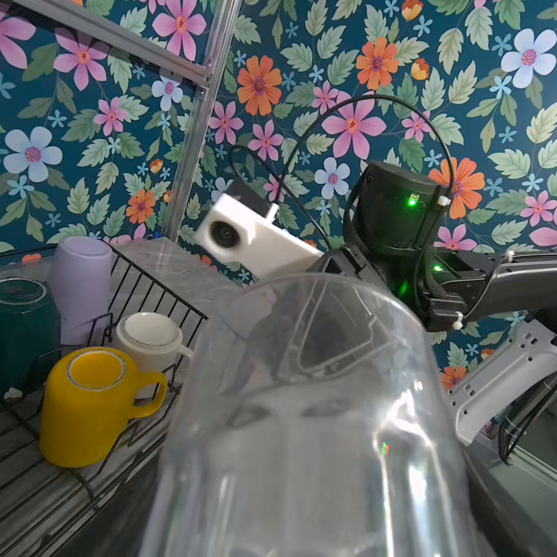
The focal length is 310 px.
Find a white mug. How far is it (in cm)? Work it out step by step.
Position in the image: (146, 333)
Endpoints: (125, 318), (174, 362)
Size in pixels = √((174 - 125)² + (362 - 318)²) = 66 px
True size ≈ 8.5 cm
Depth = focal length × true size / size in pixels = 310 × 8.5 / 66 = 39.9 cm
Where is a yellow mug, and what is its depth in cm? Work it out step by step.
Position in the image: (94, 381)
Endpoints: (56, 363), (120, 434)
Size in pixels = √((120 - 56)² + (434 - 363)²) = 96 px
True size ≈ 9.7 cm
Depth = focal length × true size / size in pixels = 310 × 9.7 / 96 = 31.3 cm
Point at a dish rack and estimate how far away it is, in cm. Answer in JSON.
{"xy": [1, 503], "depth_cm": 30.5}
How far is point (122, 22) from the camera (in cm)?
54.3
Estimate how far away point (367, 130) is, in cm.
69.4
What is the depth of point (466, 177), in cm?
65.6
